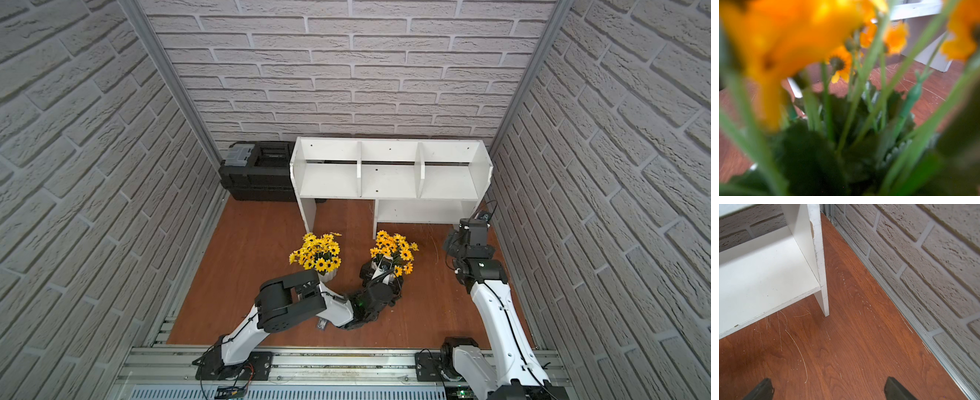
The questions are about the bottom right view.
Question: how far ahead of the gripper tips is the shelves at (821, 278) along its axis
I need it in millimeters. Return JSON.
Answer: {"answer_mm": 124}

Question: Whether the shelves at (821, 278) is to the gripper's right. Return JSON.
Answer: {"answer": false}

